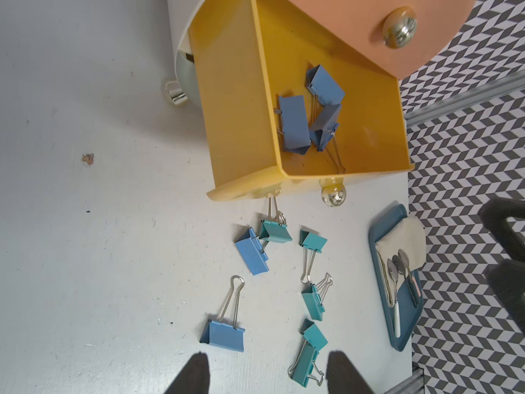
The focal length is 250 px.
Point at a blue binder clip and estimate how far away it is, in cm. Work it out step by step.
Pixel: (248, 245)
Edges: (243, 235), (264, 272)
Size in the image = √((264 - 243)² + (272 - 235)²) = 43 px
Physical size ≈ 5.5 cm
Depth = focal length · physical size / size in the image = 250 · 5.5 / 43 = 32.0 cm
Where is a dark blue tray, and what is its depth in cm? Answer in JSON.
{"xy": [383, 225], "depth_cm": 60.7}
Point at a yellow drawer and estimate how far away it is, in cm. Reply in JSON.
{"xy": [255, 41], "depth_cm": 14.1}
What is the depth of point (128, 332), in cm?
23.9
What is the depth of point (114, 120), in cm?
24.5
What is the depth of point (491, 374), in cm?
63.1
